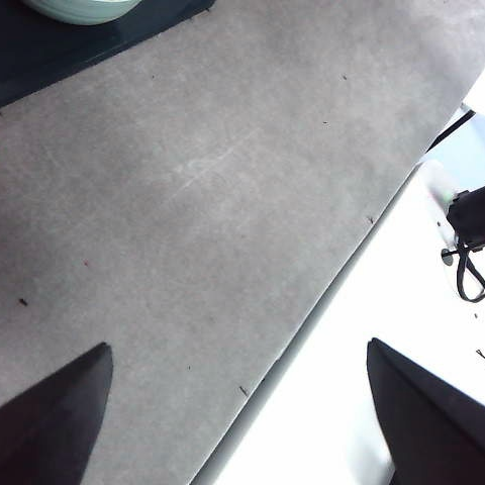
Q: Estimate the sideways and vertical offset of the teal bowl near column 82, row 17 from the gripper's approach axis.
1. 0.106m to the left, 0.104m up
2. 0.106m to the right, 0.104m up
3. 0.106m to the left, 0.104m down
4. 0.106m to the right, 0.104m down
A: 1
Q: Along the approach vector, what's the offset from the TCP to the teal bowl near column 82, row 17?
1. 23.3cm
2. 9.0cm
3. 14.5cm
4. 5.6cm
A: 1
